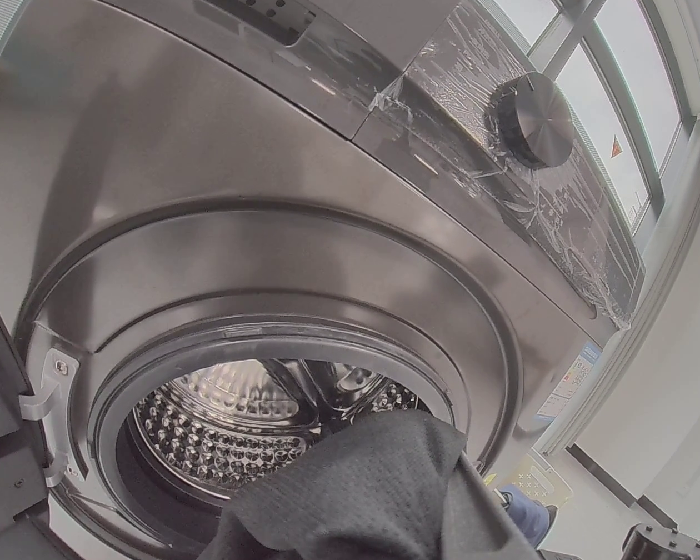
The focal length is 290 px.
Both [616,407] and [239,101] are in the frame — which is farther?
[616,407]

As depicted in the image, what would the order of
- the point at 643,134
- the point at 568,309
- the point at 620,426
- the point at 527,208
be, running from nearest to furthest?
the point at 527,208 → the point at 568,309 → the point at 643,134 → the point at 620,426

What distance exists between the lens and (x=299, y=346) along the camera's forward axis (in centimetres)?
16.7

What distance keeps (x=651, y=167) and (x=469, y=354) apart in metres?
2.154

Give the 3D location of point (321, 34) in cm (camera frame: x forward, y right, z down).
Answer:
(10.8, -1.9, -10.8)

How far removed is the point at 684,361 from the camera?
1071 millimetres

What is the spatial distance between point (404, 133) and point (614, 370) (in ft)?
7.267

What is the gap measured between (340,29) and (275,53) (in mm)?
30

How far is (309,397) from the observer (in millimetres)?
554

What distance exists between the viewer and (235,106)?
117 millimetres

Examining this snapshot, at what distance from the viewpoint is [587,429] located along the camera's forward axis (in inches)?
61.61

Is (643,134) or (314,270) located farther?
(643,134)

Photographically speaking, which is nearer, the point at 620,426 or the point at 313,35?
the point at 313,35

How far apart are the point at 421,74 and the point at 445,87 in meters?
0.014

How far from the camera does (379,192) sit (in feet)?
0.473

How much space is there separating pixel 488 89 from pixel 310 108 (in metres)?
0.096

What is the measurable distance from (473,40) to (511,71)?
1.24 inches

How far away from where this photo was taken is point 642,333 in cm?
132.4

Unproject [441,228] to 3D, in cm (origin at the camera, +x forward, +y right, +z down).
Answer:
(15.7, 5.1, -3.0)

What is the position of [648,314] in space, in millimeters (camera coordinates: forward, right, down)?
(1268, 1973, 225)

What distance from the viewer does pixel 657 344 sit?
4.197ft

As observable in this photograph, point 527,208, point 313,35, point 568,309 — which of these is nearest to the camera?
point 313,35

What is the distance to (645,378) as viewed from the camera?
1.290 metres
